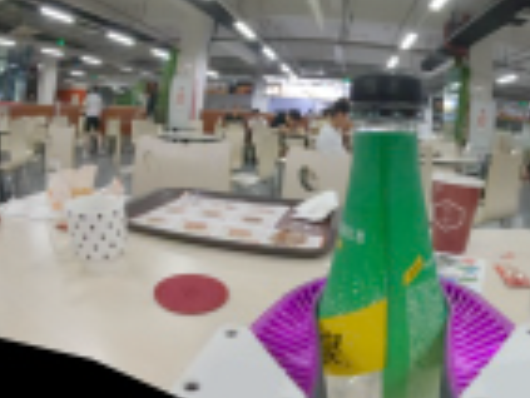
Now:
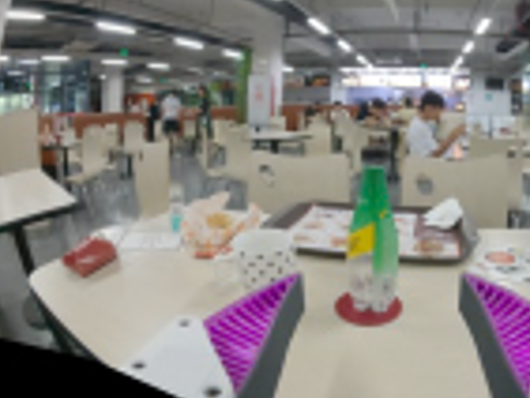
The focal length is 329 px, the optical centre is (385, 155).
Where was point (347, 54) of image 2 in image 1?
[272, 62]
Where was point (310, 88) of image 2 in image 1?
[233, 95]
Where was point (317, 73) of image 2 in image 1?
[241, 80]
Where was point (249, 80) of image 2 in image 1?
[173, 82]
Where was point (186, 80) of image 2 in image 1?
[115, 78]
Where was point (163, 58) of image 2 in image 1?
[96, 52]
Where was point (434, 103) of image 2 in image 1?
[344, 110]
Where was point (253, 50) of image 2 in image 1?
[180, 51]
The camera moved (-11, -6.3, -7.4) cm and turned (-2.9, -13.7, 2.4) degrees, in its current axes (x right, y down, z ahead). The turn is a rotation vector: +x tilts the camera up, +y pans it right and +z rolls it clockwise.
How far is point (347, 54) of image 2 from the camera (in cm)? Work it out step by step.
Same point in image 1: (272, 62)
Lens distortion: too large to triangulate
Estimated depth ~ 779.3 cm
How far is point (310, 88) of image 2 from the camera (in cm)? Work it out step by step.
Same point in image 1: (233, 95)
Lens distortion: too large to triangulate
Estimated depth ~ 775.3 cm
